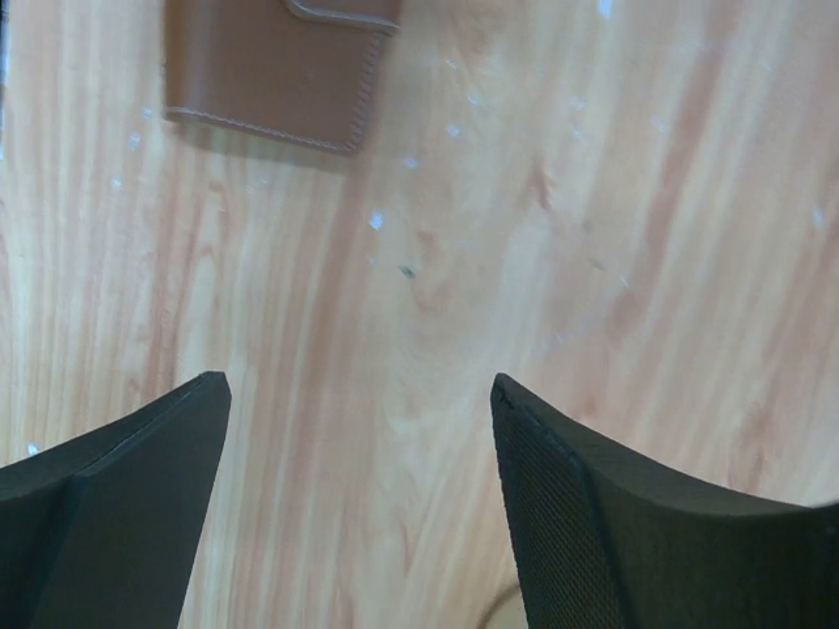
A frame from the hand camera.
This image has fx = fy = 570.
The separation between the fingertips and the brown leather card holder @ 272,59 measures 11.0 cm.
